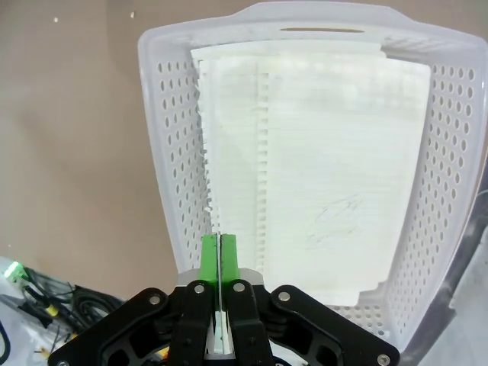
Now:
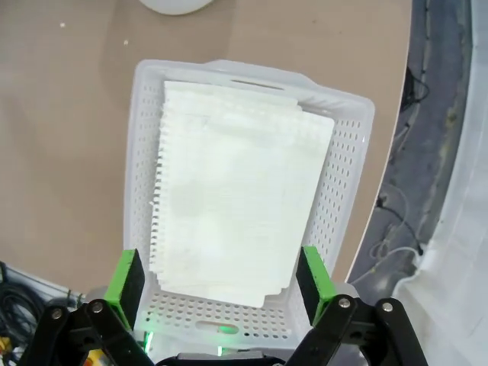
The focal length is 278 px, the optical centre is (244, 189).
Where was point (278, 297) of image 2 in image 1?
[375, 292]
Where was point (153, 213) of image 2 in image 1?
[212, 221]
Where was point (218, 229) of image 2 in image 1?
[298, 227]
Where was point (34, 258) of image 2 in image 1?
[94, 274]
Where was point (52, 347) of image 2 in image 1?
on the gripper
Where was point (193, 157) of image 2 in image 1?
[251, 142]
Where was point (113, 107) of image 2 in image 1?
[136, 98]
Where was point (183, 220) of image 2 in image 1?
[252, 222]
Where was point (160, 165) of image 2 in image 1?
[207, 161]
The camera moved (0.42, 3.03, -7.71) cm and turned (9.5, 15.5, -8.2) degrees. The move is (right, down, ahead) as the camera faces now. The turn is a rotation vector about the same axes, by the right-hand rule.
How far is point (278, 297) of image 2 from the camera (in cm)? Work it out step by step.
In image 1: (375, 292)
Lens distortion: too large to triangulate
Depth ≈ 35.6 cm
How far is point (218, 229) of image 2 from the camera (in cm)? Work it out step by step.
In image 1: (298, 227)
Lens distortion: small
Corrected for the turn = (298, 227) rotated by (-9.5, -15.5, 8.2) degrees = (213, 277)
Disparity in y = 277 - 229 = 48 px
Pixels from centre = 277 - 189 = 88 px
Depth = (focal length × move down - pixels from centre × move ahead) / disparity = (278 × 3.03 - 88 × (-7.71)) / 48 = (842.34 - (-678.48)) / 48 = 1520.82 / 48 = 31.7 cm
